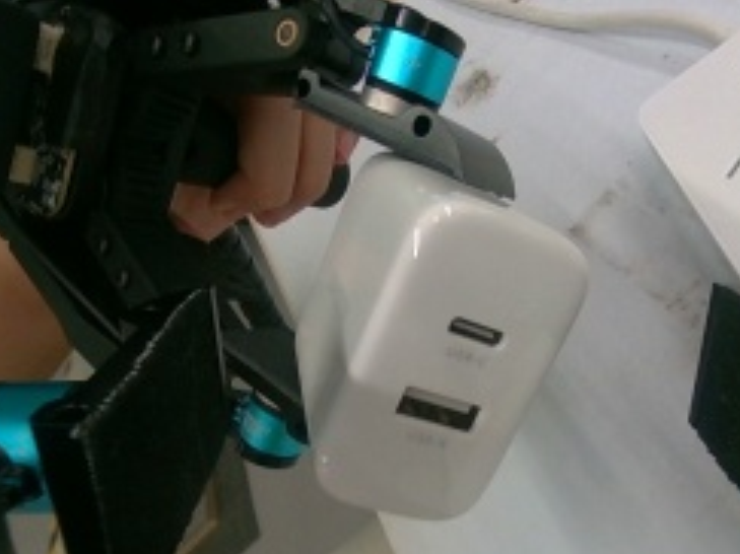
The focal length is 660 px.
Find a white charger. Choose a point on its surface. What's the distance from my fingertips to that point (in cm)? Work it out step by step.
Where the fingertips would meet: pixel (459, 400), depth ≈ 11.2 cm
White charger: pixel (446, 299), depth ≈ 9.0 cm
Forward = object depth − fingertip depth = 9.0 − 11.2 = -2.2 cm
Right of the fingertips ≈ -0.4 cm
Down from the fingertips ≈ -1.5 cm
Total distance = √(forward² + right² + down²) = √((-2.2)² + (-0.4)² + (-1.5)²) = 2.7 cm
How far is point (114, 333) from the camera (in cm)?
15.5
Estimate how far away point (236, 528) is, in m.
1.467
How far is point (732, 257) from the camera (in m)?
0.193
